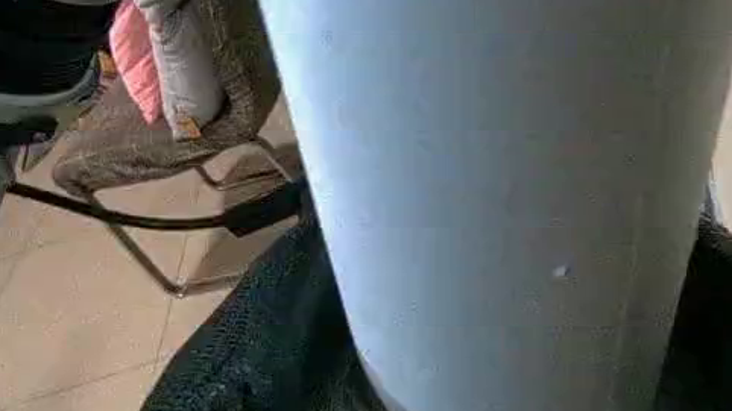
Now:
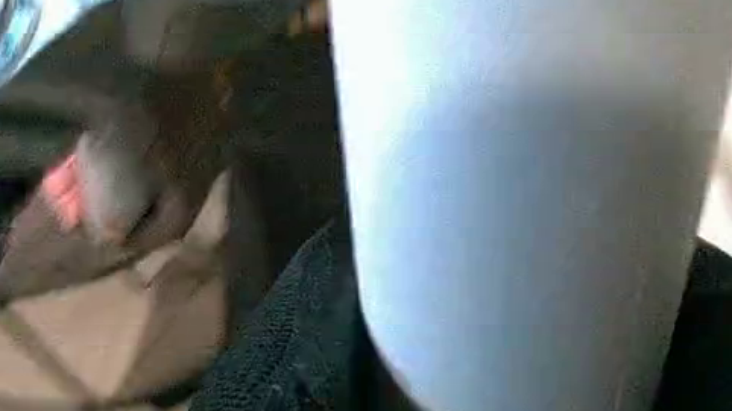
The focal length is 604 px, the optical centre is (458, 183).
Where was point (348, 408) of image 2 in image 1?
on the gripper
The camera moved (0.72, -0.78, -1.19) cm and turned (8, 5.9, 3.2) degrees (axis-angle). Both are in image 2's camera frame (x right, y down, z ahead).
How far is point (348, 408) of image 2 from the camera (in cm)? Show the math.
Match in image 1: it moves with the camera, so can't triangulate
Depth ≈ 7.3 cm
